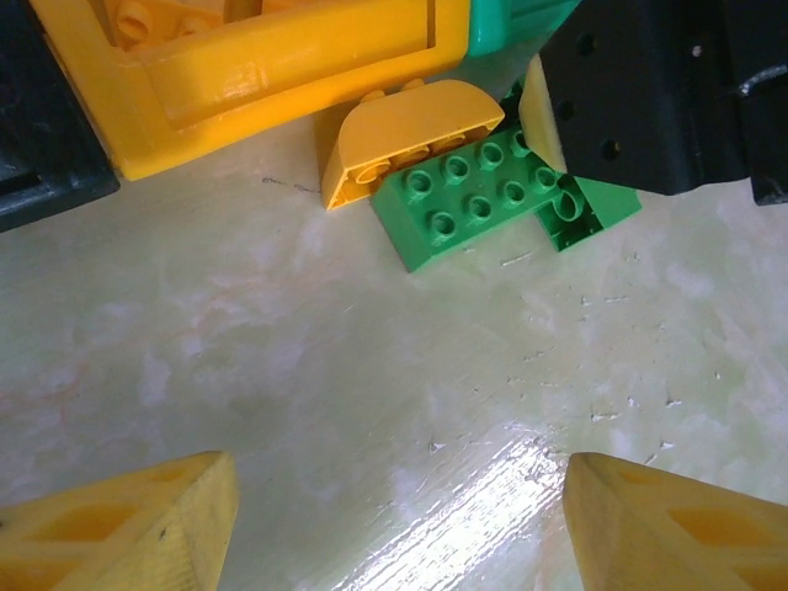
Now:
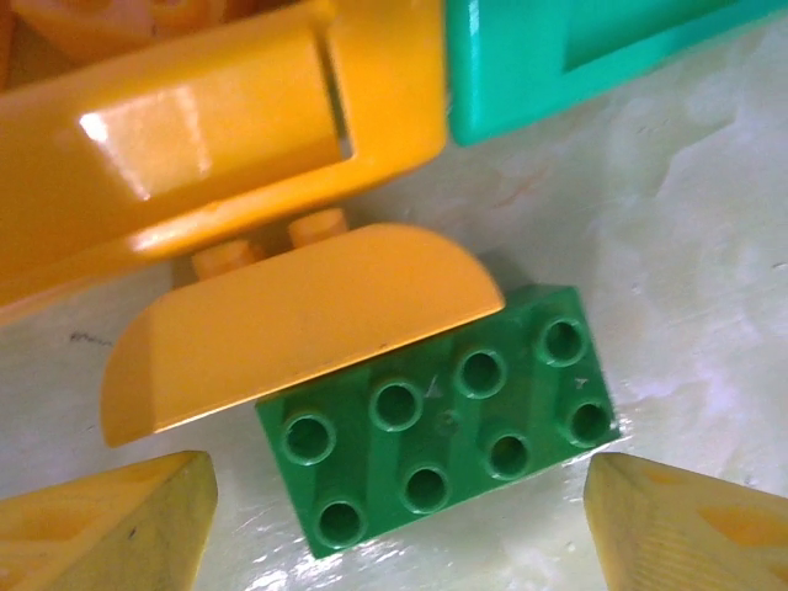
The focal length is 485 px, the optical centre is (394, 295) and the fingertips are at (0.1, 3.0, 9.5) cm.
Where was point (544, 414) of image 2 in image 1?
[525, 175]
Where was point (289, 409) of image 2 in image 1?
[406, 173]
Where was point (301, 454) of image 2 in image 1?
[418, 190]
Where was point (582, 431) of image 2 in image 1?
[545, 182]
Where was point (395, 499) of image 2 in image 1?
[467, 216]
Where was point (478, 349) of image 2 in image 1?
[488, 143]
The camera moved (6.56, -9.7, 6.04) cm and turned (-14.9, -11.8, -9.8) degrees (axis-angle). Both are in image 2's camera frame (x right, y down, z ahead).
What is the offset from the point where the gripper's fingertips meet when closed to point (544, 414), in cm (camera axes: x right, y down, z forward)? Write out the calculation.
Match in image 1: (525, 175)
Lens distortion: small
Corrected for the turn = (525, 175) rotated by (14.9, 11.8, 9.8) degrees = (697, 50)
Parallax in y = 50 - 414 = -364 px
Pixels from centre = 50 - 295 = -245 px
Depth = (focal length * move down - pixels from centre * move ahead) / parallax = (485 * (-9.7) - (-245) * 6.04) / (-364) = (-4704.5 - (-1479.8)) / (-364) = -3224.7 / (-364) = 8.9 cm
Right of the camera = (x - centre x) * depth / focal length = (544 - 394) * 8.9 / 485 = 2.8 cm
Down from the camera = (y - centre y) * depth / focal length = (414 - 295) * 8.9 / 485 = 2.2 cm
From the fingertips = (right, down, depth) - fingertips = (2.8, 2.2, 8.9) - (0.1, 3.0, 9.5) = (2.7, -0.8, -0.6) cm
Between the fingers? maybe
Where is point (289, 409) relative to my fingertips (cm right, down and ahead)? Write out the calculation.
Match in image 1: (406, 173)
Lens distortion: small
Corrected for the turn = (406, 173) rotated by (14.9, 11.8, 9.8) degrees = (551, 33)
Parallax in y = 33 - 409 = -376 px
Pixels from centre = 33 - 295 = -262 px
Depth = (focal length * move down - pixels from centre * move ahead) / parallax = (485 * (-9.7) - (-262) * 6.04) / (-376) = (-4704.5 - (-1582.48)) / (-376) = -3122.02 / (-376) = 8.3 cm
Right of the camera = (x - centre x) * depth / focal length = (289 - 394) * 8.3 / 485 = -1.8 cm
Down from the camera = (y - centre y) * depth / focal length = (409 - 295) * 8.3 / 485 = 2.0 cm
From the fingertips = (right, down, depth) - fingertips = (-1.8, 2.0, 8.3) - (0.1, 3.0, 9.5) = (-1.9, -1.0, -1.2) cm
Between the fingers? maybe
